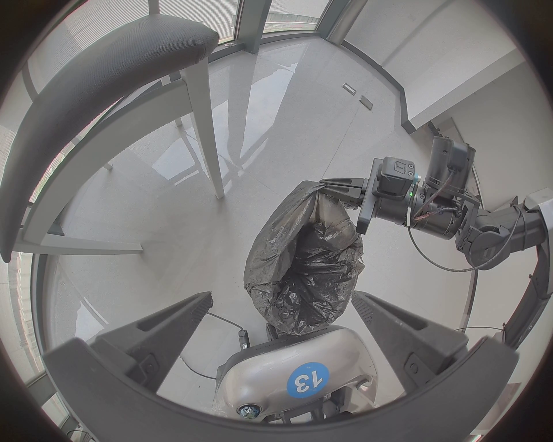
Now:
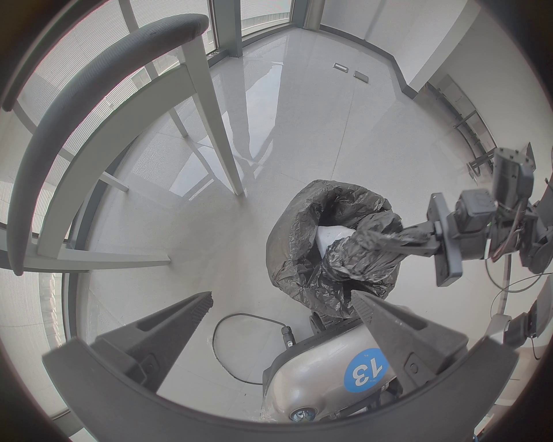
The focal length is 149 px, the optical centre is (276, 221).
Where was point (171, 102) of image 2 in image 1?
[167, 119]
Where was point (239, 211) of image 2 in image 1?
[217, 214]
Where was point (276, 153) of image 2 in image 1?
[264, 164]
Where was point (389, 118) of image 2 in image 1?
[381, 149]
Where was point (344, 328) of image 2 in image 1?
[295, 340]
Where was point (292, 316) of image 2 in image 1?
[250, 321]
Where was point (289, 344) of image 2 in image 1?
[244, 346]
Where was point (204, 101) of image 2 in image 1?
[200, 118]
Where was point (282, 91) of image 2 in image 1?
[286, 100]
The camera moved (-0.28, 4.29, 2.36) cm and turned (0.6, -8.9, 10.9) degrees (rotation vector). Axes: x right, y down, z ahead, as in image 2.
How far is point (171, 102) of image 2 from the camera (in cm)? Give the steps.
Match in image 1: (167, 119)
Lens distortion: too large to triangulate
Estimated depth ≈ 11.6 cm
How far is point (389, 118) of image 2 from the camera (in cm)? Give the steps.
Match in image 1: (381, 149)
Lens distortion: too large to triangulate
Estimated depth ≈ 65.1 cm
